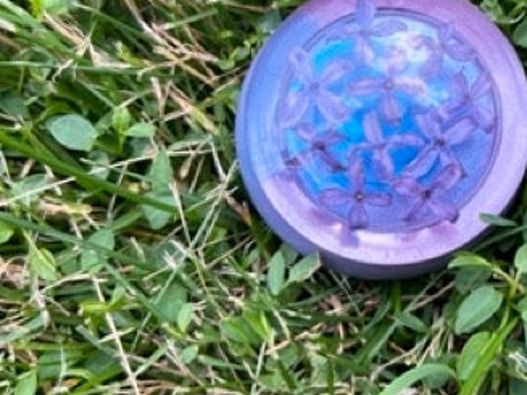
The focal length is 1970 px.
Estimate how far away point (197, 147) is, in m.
0.440
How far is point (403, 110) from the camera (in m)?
0.420
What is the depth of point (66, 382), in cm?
42.5
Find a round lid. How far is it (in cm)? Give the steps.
Location: (382, 126)
Endpoints: (282, 236), (482, 13)
Apparent size = √((482 − 282)² + (236 − 13)²) = 300 px
Actual size ≈ 6.4 cm
Depth = focal length × actual size ÷ apparent size = 1970 × 6.4 ÷ 300 = 42.0 cm
